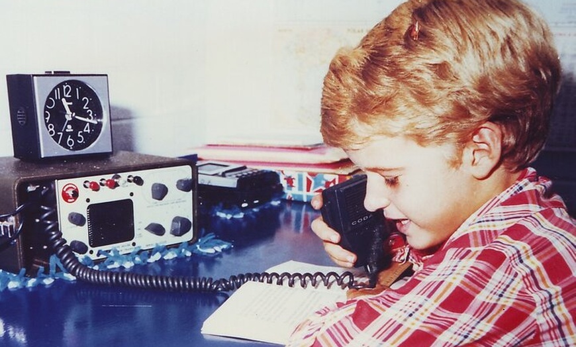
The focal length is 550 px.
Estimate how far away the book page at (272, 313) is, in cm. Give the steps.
Edges: (201, 333), (344, 292)
Physical size ≈ 22.7 cm
Size in pixels = sqrt((344 - 201)^2 + (333 - 292)^2) = 149 px
Depth = focal length * physical size / size in pixels = 550 * 22.7 / 149 = 83.8 cm
